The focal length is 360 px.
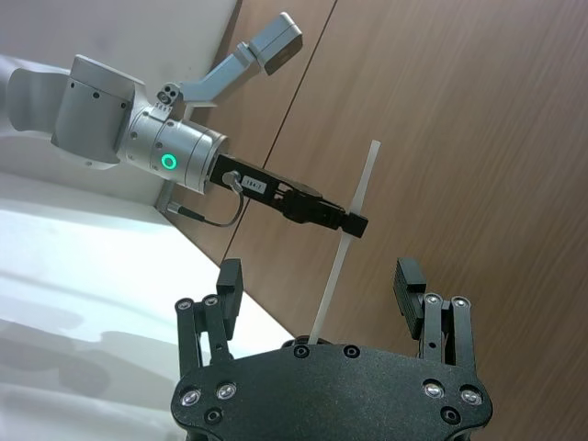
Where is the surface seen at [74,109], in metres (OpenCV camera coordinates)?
(-0.186, -0.093, 0.301)

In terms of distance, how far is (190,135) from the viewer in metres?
0.308

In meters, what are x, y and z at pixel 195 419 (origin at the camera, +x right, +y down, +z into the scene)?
(-0.029, 0.058, 0.103)

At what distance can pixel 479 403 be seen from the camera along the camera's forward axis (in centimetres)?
10.4

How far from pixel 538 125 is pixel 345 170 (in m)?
0.304

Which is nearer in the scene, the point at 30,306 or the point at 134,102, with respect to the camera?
the point at 134,102

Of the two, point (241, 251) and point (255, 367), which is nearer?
point (255, 367)

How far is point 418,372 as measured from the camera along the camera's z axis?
114 millimetres

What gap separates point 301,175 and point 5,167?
81.5cm

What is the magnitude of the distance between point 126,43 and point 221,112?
1.093 feet

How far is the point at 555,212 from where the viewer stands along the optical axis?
1.369ft

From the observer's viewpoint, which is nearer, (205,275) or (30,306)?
(30,306)

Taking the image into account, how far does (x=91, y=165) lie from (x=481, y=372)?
48.3cm

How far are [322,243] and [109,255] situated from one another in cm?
40.8

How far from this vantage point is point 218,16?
1.183 meters

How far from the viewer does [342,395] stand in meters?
0.108

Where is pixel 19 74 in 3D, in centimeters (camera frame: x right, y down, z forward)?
(-22.9, -12.1, 29.7)

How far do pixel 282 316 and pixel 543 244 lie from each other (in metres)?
0.459

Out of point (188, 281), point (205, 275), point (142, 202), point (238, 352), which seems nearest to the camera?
point (238, 352)

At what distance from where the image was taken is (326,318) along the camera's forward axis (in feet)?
1.984

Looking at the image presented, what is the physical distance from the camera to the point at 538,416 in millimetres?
388

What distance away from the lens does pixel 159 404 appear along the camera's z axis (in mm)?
368

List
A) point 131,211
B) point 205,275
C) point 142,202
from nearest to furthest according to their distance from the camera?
point 205,275 → point 131,211 → point 142,202
